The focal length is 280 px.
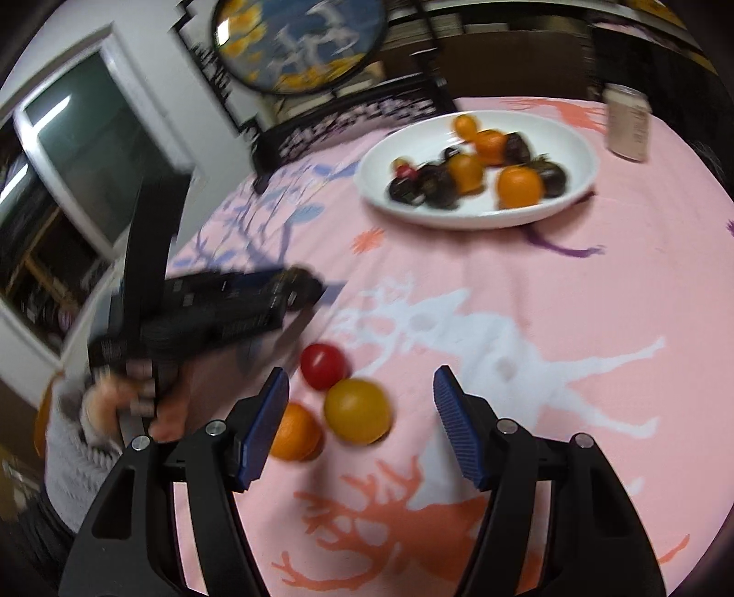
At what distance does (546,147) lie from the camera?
0.239 m

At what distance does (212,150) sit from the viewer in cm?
109.1

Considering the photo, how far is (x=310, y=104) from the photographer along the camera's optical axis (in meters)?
1.145

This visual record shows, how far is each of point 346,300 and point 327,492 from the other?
13.9 centimetres

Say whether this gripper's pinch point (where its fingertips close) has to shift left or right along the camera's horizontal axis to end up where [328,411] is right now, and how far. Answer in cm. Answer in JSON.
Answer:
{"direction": "left", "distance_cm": 1.9}

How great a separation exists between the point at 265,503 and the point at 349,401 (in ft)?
0.312

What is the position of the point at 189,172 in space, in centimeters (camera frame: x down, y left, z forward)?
(-6.5, 9.0, 11.5)

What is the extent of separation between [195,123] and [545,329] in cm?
149.4

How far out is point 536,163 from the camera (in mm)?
186

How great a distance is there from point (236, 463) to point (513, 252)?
0.208 m

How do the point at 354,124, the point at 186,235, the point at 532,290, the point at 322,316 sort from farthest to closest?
the point at 186,235, the point at 354,124, the point at 322,316, the point at 532,290

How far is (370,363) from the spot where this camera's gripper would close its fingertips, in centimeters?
4.8

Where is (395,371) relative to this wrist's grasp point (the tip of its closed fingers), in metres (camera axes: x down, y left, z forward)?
(0.007, -0.019, 0.039)

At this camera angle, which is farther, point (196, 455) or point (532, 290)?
point (532, 290)

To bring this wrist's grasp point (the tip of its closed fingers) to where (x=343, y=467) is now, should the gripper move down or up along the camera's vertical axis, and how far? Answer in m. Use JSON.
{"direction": "down", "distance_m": 0.059}

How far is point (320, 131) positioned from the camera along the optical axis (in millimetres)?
450

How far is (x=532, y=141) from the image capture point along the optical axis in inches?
10.04

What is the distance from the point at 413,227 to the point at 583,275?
14.9cm

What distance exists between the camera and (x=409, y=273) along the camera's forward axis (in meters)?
0.211

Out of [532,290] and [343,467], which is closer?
[343,467]

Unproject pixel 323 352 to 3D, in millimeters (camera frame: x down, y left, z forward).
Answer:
(31, 23, 164)

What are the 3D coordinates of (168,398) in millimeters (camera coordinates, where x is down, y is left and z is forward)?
(69, 136, 154)

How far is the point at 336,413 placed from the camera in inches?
5.25

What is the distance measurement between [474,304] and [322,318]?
4.41 inches

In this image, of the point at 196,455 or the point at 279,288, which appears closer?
the point at 196,455

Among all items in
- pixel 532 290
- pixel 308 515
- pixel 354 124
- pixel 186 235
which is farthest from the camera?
pixel 186 235

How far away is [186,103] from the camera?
89.5 cm
